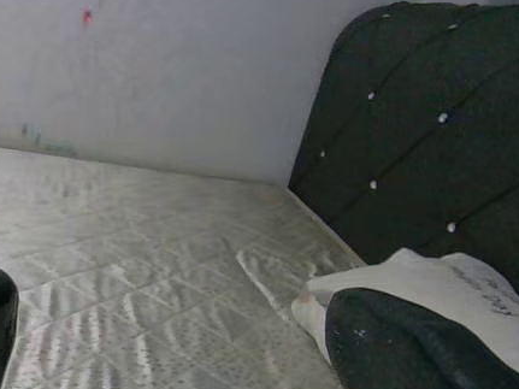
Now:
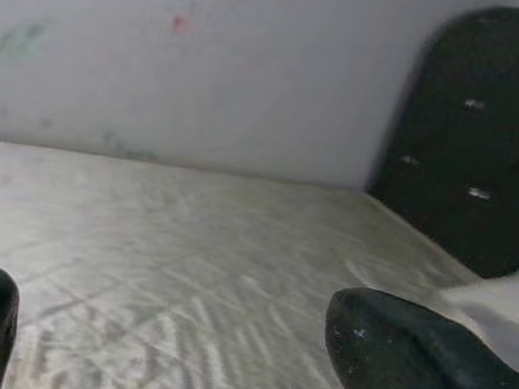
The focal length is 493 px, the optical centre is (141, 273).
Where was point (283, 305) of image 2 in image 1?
[144, 293]
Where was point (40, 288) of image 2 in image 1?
out of view
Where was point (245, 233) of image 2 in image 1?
[137, 224]
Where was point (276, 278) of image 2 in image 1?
[149, 268]
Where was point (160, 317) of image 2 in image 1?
hidden
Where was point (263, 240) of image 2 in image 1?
[153, 231]
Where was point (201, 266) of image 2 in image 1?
[71, 255]
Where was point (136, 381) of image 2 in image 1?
out of view
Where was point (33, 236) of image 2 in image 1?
out of view
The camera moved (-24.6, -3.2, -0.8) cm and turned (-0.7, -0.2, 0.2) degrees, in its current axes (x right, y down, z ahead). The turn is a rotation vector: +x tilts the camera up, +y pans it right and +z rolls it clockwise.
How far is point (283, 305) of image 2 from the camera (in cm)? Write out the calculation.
In image 1: (144, 293)
Lens distortion: small
With the camera's turn undone = (144, 293) rotated by (0.7, 0.2, -0.2) degrees = (146, 287)
Disparity in x = 146 − 283 = -137 px
Pixels from centre = 146 − 141 = 5 px
Depth = (focal length × move right − pixels from centre × move ahead) / disparity = (493 × (-24.6) − 5 × (-0.8)) / (-137) = (-12127.8 − (-4)) / (-137) = -12123.8 / (-137) = 88.5 cm
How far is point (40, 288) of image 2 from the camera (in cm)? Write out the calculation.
In image 1: out of view, so can't triangulate
Depth ≈ 78.9 cm
